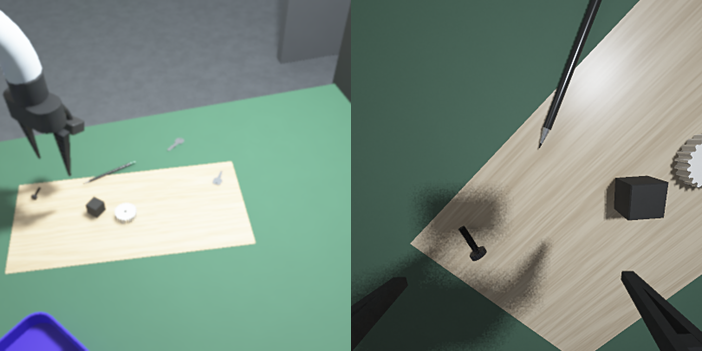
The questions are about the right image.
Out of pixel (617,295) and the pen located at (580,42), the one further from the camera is pixel (617,295).
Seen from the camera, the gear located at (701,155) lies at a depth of 13cm.
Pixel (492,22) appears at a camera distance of 14cm.
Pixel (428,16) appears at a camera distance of 15cm.
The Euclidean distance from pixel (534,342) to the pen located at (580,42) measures 29cm.
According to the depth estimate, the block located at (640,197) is 13cm from the camera.
